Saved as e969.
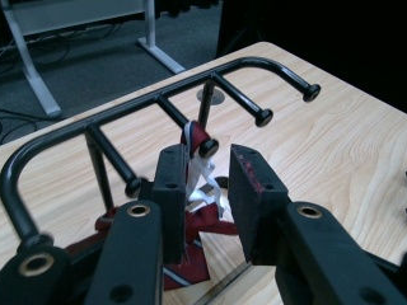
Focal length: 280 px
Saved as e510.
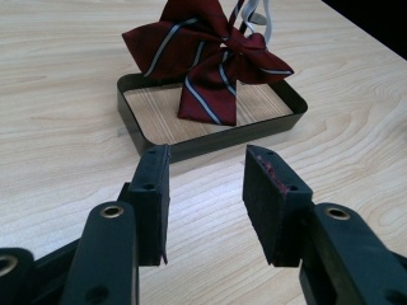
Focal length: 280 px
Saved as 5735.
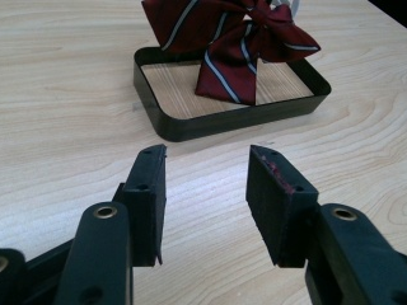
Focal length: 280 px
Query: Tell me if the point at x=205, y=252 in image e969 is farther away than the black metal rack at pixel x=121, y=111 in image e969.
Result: Yes
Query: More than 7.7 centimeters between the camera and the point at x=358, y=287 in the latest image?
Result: No
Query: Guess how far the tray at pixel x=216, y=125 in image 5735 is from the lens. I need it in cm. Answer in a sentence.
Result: The tray at pixel x=216, y=125 in image 5735 sits about 25.1 centimeters away.
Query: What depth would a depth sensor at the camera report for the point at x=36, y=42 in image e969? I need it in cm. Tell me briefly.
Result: Roughly 167.1 centimeters from the viewpoint.
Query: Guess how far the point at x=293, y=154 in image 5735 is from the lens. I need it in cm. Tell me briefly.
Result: Looks like 27.7 centimeters.
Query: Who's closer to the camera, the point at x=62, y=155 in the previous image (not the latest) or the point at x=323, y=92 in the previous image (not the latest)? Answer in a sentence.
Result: The point at x=62, y=155 in the previous image (not the latest) is nearer.
